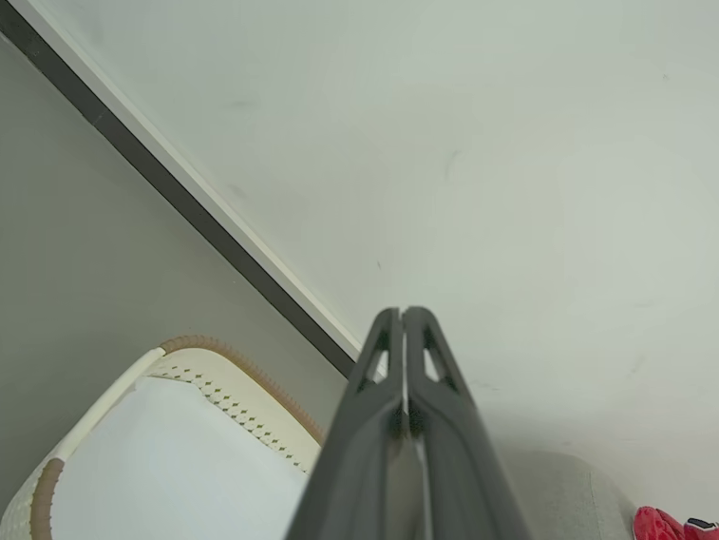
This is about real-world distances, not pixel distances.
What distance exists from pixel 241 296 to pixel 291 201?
17.6cm

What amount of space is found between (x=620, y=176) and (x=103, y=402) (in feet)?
1.893

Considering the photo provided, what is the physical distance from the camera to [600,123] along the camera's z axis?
1.689ft

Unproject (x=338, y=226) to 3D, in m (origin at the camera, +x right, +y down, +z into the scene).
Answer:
(-0.028, -0.062, 0.668)

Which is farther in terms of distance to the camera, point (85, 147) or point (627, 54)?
point (85, 147)

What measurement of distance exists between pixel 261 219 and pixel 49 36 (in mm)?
336

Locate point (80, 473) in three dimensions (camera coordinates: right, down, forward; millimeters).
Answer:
(-228, 167, 384)

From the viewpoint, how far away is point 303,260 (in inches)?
28.13

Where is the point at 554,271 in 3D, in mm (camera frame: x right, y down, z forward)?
(272, 1, 628)

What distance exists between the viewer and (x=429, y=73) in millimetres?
530

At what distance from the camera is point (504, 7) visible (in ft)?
1.568

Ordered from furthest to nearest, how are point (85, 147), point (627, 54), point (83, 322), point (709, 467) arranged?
point (709, 467) → point (85, 147) → point (83, 322) → point (627, 54)

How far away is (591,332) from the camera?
668 mm

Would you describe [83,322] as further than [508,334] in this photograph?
No

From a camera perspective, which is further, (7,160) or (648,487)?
(648,487)

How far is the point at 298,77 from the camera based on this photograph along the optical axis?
1.862ft

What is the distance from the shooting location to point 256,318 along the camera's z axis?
28.89 inches

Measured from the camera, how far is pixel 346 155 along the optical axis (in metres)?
0.607

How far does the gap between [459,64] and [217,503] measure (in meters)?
0.533

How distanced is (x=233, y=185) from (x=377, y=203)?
0.207m

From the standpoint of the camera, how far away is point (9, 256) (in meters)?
0.504

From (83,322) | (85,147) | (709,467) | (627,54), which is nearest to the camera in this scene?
(627,54)

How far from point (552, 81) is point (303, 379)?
0.551m
